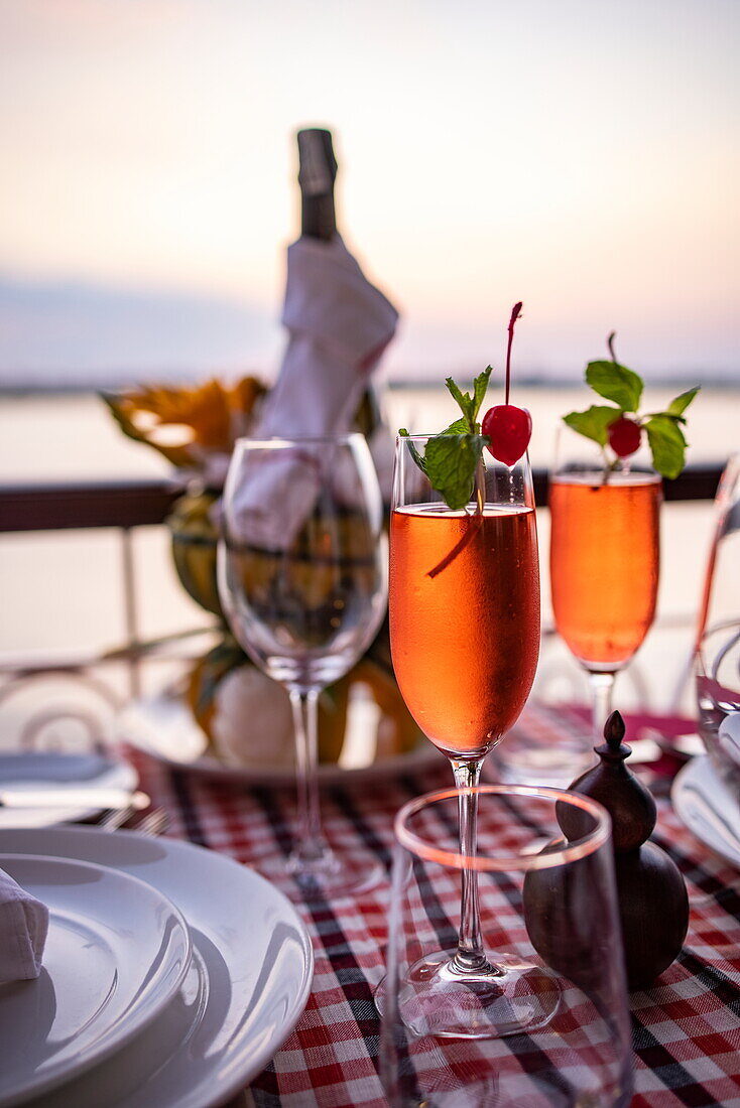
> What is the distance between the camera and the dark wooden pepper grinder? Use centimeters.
62.0
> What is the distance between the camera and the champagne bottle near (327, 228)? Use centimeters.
87.7
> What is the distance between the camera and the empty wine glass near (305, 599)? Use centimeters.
75.3
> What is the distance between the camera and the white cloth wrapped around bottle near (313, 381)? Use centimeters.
86.1
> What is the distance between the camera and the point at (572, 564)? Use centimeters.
75.9
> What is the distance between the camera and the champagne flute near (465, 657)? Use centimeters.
61.7
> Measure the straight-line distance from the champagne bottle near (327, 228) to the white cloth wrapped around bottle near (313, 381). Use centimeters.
9.5
